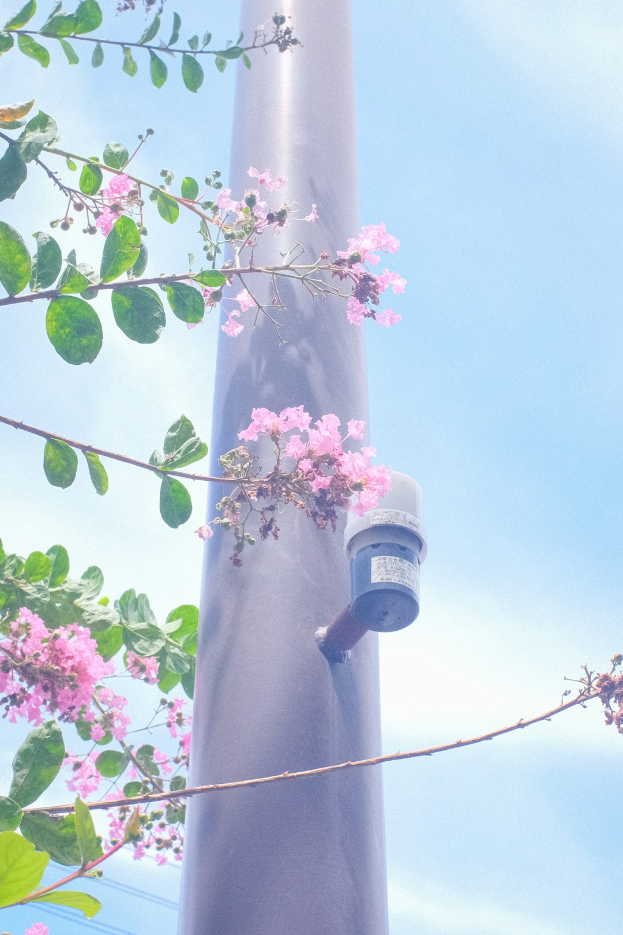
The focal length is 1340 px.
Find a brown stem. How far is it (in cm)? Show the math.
Pixel: (323, 770)
Endpoints: (29, 812), (599, 696)
Apparent size = sqrt((599 - 29)^2 + (812 - 696)^2) = 582 px
True size ≈ 39.0 cm
Depth = focal length * true size / apparent size = 1340 * 39.0 / 582 = 89.8 cm
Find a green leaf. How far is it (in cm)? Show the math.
Pixel: (36, 763)
Endpoints: (19, 804), (55, 721)
Apparent size = sqrt((55 - 19)^2 + (804 - 721)^2) = 90 px
True size ≈ 5.8 cm
Depth = focal length * true size / apparent size = 1340 * 5.8 / 90 = 86.4 cm
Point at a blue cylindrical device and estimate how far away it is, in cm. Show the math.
Pixel: (387, 557)
Endpoints: (377, 630), (398, 473)
Apparent size = sqrt((398 - 377)^2 + (630 - 473)^2) = 158 px
True size ≈ 12.9 cm
Depth = focal length * true size / apparent size = 1340 * 12.9 / 158 = 109.4 cm
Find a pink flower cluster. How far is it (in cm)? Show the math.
Pixel: (324, 452)
Endpoints: (253, 410), (386, 492)
Apparent size = sqrt((386 - 253)^2 + (492 - 410)^2) = 156 px
True size ≈ 12.6 cm
Depth = focal length * true size / apparent size = 1340 * 12.6 / 156 = 108.2 cm
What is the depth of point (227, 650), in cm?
110.5
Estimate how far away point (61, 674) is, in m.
1.062
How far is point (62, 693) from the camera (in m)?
1.072
